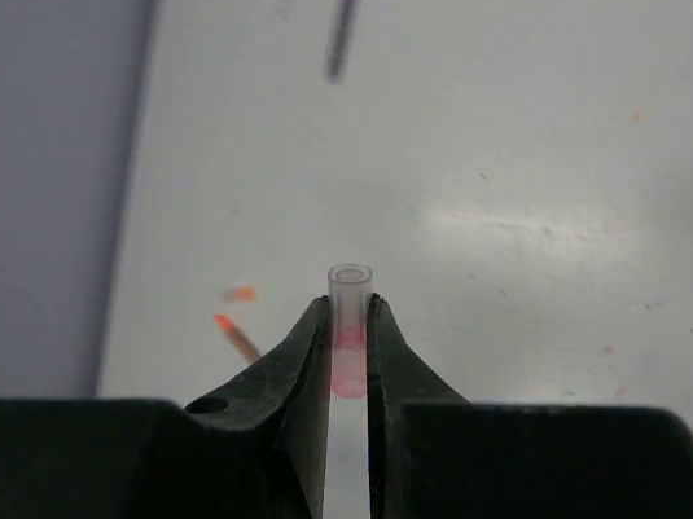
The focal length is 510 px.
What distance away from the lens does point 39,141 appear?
2.026ft

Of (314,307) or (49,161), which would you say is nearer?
(314,307)

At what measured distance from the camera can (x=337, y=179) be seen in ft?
1.431

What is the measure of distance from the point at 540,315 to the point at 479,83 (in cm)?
17.1

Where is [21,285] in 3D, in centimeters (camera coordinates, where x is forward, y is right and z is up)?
(62.4, -39.0, -3.1)

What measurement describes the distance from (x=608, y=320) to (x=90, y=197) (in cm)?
62.6

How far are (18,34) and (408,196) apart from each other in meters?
0.507

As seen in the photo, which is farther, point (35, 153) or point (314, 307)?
point (35, 153)

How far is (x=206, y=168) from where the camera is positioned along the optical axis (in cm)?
54.1

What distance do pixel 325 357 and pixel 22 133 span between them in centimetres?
64.9

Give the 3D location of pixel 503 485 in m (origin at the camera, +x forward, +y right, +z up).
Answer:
(0.031, 0.009, -0.014)

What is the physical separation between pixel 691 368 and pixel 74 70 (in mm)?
707

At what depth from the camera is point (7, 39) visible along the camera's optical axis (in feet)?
1.897

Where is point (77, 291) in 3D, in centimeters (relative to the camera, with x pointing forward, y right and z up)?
(67.8, -35.1, -4.2)

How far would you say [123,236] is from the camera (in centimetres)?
62.7

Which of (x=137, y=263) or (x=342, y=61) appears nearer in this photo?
(x=342, y=61)

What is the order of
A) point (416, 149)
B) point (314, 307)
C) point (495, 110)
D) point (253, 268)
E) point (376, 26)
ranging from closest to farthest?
point (314, 307) < point (495, 110) < point (416, 149) < point (376, 26) < point (253, 268)

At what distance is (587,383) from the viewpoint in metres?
0.312

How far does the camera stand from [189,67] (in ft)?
1.860

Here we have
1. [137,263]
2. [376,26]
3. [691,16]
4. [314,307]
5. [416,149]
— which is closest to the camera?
[314,307]

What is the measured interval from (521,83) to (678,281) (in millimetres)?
164

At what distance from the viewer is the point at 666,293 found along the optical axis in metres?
0.288

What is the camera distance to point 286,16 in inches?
18.97
